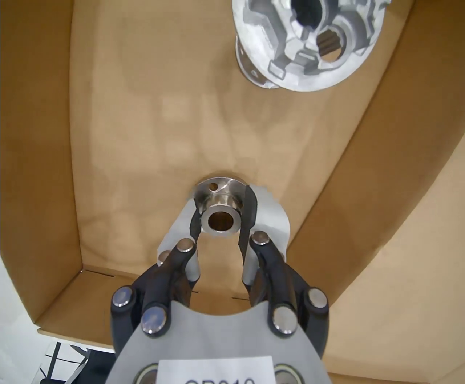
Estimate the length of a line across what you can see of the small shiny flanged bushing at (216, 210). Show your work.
Physical size ≈ 4.3 cm
Opposite edges: (214, 235), (221, 177)
Size in the image = √((221 − 214)² + (235 − 177)²) = 58 px
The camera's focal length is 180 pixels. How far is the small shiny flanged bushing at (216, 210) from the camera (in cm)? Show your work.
Depth = focal length × physical size / size in the image = 180 × 4.3 / 58 = 13.3 cm
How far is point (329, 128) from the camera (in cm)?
13.3
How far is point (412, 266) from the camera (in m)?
0.10
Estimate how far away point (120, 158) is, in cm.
14.1
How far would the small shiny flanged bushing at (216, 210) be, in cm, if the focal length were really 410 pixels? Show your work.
Depth = focal length × physical size / size in the image = 410 × 4.3 / 58 = 30.4 cm
